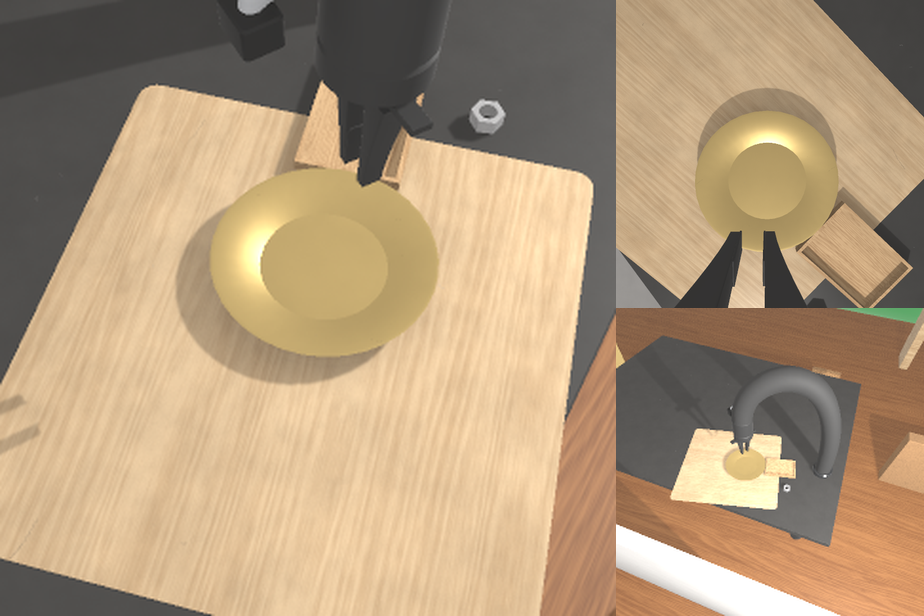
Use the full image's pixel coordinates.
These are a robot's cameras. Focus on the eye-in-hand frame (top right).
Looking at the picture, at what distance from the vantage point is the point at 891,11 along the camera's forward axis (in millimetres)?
258

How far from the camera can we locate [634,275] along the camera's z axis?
610mm

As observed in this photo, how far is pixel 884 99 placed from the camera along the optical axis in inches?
10.53

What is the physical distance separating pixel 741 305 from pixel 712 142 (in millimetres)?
228

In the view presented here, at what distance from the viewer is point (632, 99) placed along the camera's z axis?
257mm

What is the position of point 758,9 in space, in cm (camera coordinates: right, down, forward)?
(-1.3, -17.7, 25.2)

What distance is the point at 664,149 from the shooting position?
0.865 ft

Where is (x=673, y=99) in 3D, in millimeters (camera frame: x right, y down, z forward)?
(-120, -67, 258)

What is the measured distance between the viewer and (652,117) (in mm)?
260

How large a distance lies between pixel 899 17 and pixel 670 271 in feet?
1.459

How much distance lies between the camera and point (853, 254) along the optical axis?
28.2 cm

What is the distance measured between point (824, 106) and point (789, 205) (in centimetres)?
13.7

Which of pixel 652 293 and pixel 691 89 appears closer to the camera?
pixel 691 89

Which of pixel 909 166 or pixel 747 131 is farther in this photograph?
pixel 909 166

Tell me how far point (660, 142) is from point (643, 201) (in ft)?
0.261

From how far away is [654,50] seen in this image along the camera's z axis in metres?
0.252
